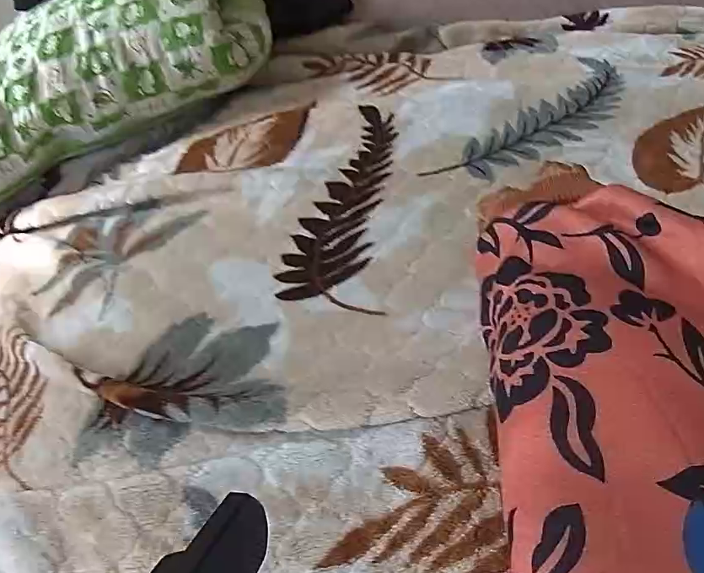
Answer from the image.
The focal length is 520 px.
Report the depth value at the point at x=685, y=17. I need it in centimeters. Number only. 47.5
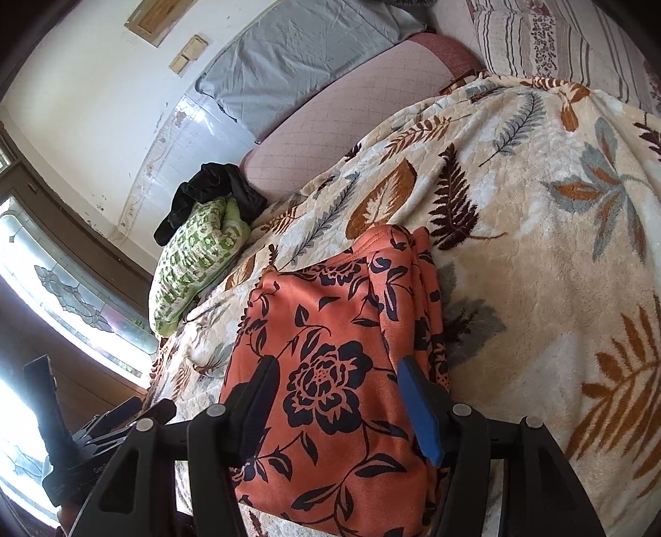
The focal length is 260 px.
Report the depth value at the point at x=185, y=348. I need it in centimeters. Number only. 60.4
